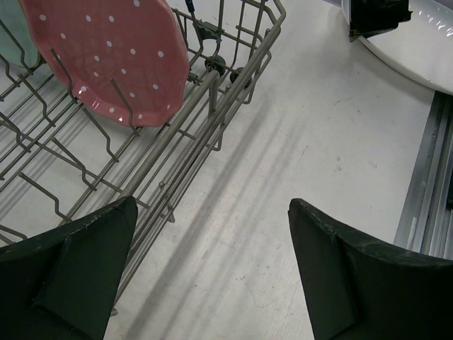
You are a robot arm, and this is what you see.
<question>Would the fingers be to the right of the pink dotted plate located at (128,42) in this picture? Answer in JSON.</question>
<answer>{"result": true}</answer>
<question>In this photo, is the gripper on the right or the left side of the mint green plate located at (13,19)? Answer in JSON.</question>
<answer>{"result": "right"}</answer>
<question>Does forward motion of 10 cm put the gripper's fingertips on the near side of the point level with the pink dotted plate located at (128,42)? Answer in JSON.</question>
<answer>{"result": true}</answer>
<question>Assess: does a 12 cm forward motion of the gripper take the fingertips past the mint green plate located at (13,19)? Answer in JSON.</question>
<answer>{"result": false}</answer>
